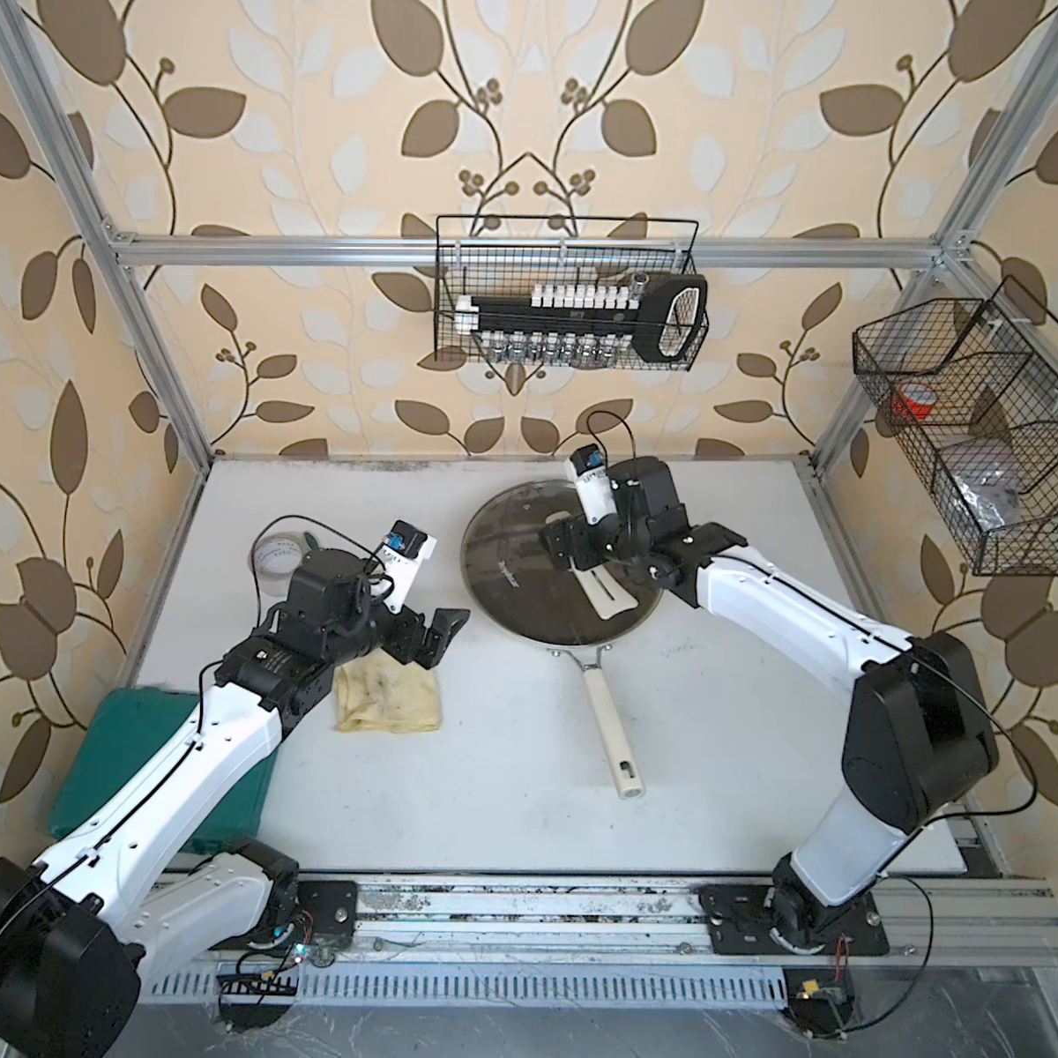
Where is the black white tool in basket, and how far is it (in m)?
(559, 320), 0.847 m
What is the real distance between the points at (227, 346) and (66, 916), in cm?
87.3
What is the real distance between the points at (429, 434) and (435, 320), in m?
0.407
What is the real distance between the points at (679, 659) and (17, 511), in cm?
90.7
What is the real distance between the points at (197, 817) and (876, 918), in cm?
75.8
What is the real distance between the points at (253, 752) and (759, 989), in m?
0.620
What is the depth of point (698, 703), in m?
0.938
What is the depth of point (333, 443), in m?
1.242
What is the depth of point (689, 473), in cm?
123.6
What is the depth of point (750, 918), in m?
0.748
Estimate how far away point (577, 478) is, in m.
0.801
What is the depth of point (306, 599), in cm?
58.2
